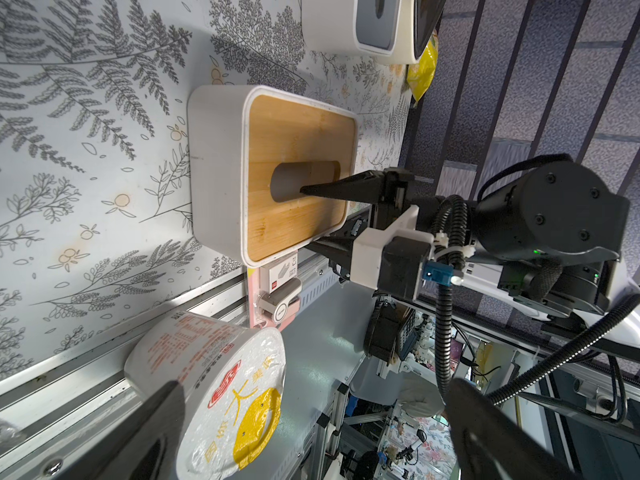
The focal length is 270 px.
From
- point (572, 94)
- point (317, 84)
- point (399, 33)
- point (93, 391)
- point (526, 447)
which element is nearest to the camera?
point (526, 447)

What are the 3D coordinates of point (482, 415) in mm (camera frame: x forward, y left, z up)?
(76, -44, -45)

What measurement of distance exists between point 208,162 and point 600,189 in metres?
0.27

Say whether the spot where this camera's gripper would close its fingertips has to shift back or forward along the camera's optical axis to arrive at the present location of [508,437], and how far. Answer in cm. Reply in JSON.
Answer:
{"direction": "back", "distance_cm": 2.7}

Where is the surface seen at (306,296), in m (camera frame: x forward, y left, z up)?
(0.447, 0.023, -0.087)

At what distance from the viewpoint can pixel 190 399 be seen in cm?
15.5

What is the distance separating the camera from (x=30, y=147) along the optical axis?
129 mm

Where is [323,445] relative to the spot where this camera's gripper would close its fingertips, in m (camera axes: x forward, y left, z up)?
(0.614, -0.009, -0.454)

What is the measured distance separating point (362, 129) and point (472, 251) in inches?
12.78

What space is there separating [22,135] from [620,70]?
0.87m

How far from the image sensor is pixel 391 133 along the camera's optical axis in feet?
1.96

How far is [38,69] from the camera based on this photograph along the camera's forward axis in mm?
125

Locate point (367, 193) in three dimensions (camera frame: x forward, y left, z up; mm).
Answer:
(247, -43, 40)

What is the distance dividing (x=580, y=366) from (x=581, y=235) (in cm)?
66.7

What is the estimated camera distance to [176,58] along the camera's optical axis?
17.6cm

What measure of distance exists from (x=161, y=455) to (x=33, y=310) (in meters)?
0.13

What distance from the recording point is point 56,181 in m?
0.14

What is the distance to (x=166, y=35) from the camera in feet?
0.55

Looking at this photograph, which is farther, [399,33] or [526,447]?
[399,33]

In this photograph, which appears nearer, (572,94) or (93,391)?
(93,391)

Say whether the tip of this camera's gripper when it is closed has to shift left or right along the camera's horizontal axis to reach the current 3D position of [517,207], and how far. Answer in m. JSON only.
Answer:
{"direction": "right", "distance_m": 0.139}

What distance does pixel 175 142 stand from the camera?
0.19 m

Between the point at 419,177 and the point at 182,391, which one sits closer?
the point at 182,391

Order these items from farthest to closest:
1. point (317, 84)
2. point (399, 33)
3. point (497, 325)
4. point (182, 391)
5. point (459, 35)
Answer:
1. point (497, 325)
2. point (459, 35)
3. point (399, 33)
4. point (317, 84)
5. point (182, 391)

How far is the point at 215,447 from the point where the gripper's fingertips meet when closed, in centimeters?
12.2

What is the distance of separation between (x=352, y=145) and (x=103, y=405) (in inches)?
12.31

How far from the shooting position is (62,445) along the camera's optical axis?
7.10 inches
